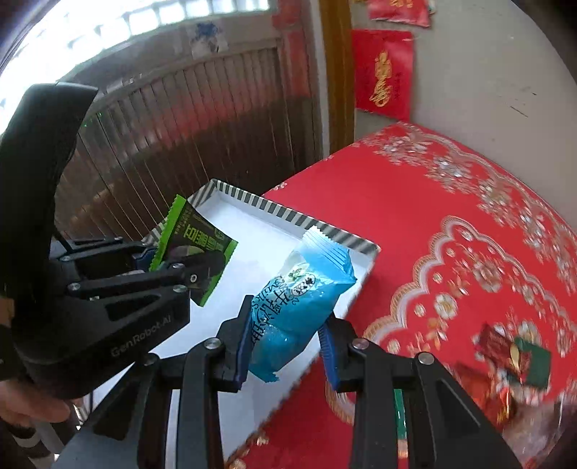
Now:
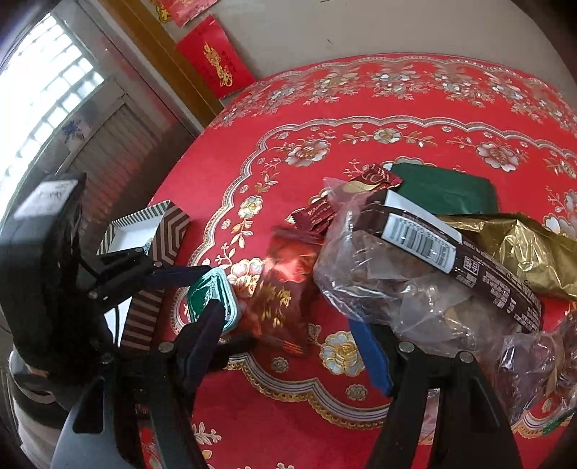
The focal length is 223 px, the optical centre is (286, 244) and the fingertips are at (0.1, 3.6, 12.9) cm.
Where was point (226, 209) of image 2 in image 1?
[419, 290]
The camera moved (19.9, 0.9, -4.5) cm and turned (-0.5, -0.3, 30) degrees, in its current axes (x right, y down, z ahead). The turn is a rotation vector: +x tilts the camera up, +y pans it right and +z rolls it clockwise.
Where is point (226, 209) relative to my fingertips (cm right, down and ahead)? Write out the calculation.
In image 1: (419, 290)
Lens distortion: too large to triangulate
Estimated depth ≈ 22.9 cm
Right of the camera ≈ -6.4 cm
Down from the camera ≈ -3.6 cm
Offset = (right, down, depth) - fingertips = (-6.4, -3.6, 22.9) - (0.1, 3.6, 12.9) = (-6.5, -7.2, 10.0) cm
Would closing now pinch that exact spot? no
